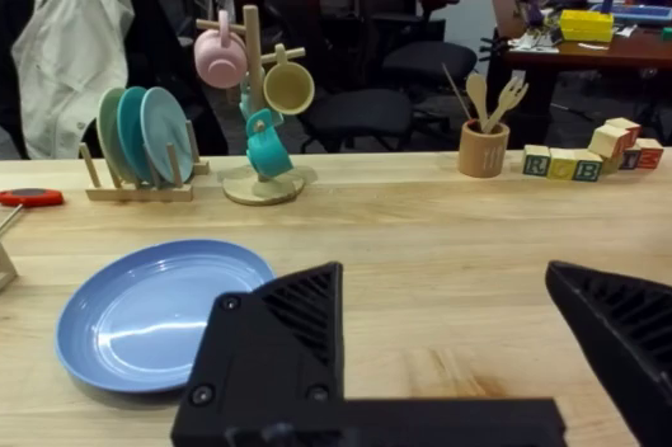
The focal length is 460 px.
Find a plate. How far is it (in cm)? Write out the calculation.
Position in the image: (135, 315)
Opposite edges: (92, 384), (211, 240)
Span in pixels = √((211 − 92)² + (384 − 240)²) = 187 px
Actual span ≈ 16.8 cm
Depth = focal length × actual span ÷ span in pixels = 460 × 16.8 ÷ 187 = 41.3 cm
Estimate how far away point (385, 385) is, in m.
0.352
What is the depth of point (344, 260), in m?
0.470
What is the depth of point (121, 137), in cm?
52.2
